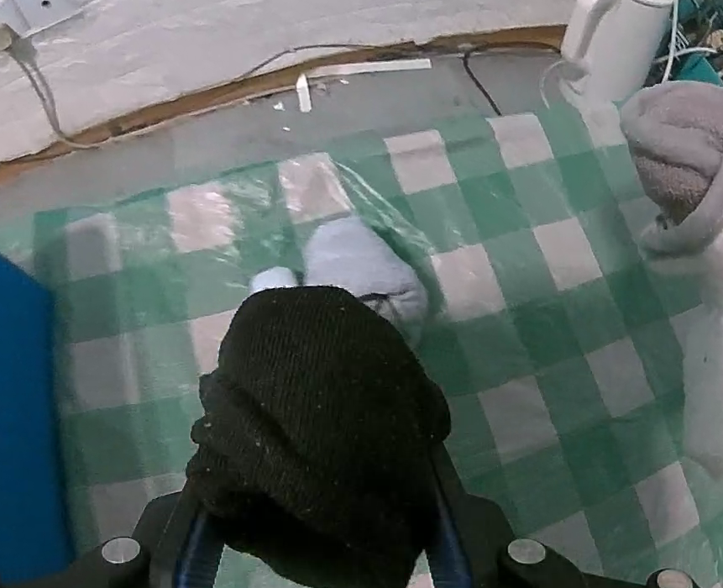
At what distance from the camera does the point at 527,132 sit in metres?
0.264

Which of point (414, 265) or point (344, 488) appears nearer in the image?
point (344, 488)

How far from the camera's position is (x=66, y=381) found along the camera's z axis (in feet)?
0.682

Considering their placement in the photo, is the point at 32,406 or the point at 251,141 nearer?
the point at 32,406

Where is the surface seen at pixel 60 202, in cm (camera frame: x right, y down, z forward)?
(-49.1, -15.8, 73.4)

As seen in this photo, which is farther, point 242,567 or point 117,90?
point 117,90

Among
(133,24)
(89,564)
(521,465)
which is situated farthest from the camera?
(133,24)

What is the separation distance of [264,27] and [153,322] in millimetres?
633

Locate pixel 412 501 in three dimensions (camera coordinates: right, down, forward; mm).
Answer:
(10, 38, 89)

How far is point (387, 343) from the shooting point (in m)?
0.099

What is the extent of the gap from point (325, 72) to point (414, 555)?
822mm

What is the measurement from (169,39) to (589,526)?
77.7 cm

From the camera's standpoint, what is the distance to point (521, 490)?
0.208 meters

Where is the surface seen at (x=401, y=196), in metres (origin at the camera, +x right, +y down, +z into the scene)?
(0.020, -0.048, 0.254)

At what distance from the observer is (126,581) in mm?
65

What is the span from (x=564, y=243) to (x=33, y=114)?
82.5 cm

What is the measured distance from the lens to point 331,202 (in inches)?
9.90

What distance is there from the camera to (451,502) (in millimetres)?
90

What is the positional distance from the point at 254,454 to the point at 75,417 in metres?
0.166

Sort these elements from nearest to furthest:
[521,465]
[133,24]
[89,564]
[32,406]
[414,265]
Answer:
[89,564] < [32,406] < [521,465] < [414,265] < [133,24]

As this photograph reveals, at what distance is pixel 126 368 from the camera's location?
0.217 m

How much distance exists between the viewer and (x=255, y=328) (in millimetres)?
97
